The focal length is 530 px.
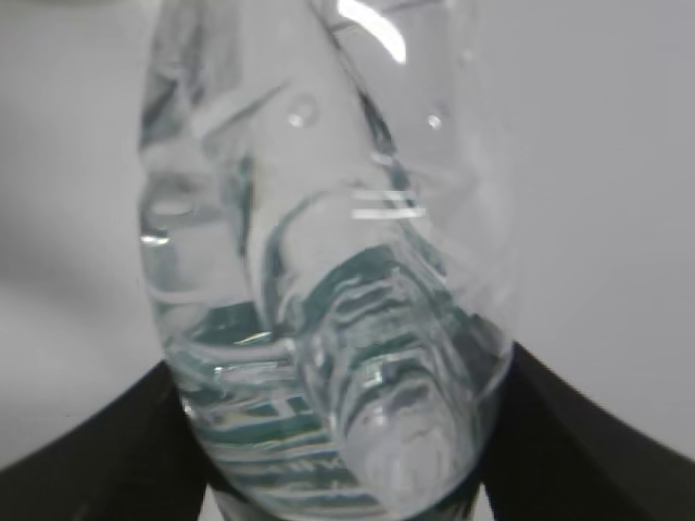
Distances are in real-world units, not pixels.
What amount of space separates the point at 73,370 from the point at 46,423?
0.067 feet

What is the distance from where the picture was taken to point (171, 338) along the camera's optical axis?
23.6cm

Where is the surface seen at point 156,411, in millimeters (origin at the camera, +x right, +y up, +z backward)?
(-30, -26, -82)

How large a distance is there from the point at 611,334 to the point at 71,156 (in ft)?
0.964

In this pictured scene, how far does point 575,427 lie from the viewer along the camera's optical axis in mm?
77

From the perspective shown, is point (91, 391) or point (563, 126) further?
point (563, 126)

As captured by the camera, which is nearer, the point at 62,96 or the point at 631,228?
the point at 62,96

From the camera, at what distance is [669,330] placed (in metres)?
0.298

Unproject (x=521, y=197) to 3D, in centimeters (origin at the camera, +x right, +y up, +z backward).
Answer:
(11.3, 2.9, -35.3)

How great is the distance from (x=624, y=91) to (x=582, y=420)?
12.65 inches

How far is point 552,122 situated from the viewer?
358 mm

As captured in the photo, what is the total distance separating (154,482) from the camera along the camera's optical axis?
0.258 ft

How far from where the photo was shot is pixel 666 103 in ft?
1.076

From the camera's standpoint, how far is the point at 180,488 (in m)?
0.091

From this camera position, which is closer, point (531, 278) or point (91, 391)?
point (91, 391)

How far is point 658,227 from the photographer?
0.313m

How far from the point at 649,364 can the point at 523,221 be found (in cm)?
10.9
